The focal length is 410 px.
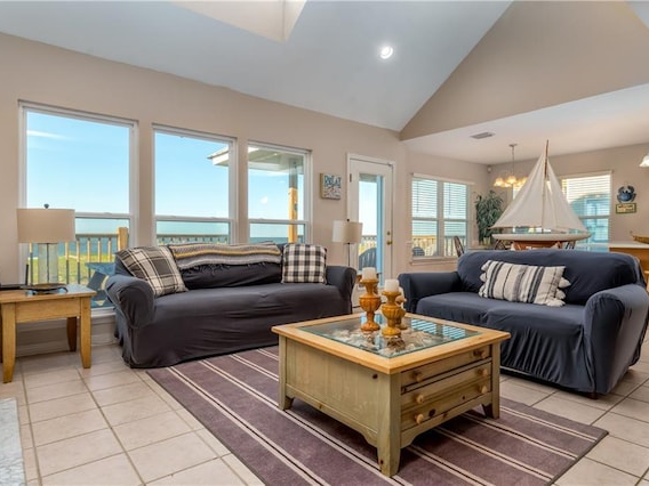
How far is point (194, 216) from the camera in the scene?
167 inches

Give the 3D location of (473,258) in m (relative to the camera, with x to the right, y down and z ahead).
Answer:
(1.34, 0.14, 3.63)

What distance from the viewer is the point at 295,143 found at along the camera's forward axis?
488cm

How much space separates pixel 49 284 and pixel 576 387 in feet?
11.8

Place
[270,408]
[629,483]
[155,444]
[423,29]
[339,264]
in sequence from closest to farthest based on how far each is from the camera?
1. [629,483]
2. [155,444]
3. [270,408]
4. [423,29]
5. [339,264]

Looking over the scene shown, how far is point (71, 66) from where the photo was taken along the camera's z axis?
3484 mm

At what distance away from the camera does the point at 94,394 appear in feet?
8.18

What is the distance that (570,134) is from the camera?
5468 millimetres

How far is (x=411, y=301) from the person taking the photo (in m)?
3.36

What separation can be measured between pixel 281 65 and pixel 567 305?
3463 millimetres

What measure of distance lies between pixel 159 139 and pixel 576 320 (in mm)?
3805

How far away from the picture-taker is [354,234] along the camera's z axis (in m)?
4.67

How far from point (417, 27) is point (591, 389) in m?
3.77

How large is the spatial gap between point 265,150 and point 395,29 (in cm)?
191

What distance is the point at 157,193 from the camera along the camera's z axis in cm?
400

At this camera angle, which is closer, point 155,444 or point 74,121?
point 155,444

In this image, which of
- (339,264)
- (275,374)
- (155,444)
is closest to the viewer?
(155,444)

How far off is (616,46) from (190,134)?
167 inches

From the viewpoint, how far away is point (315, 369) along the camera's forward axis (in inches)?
79.4

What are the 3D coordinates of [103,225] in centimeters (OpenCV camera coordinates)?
(-198, -16, 374)

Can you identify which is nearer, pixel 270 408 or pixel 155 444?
pixel 155 444

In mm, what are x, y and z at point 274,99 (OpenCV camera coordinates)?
(-561, -1629, 4670)

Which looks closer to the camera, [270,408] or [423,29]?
[270,408]
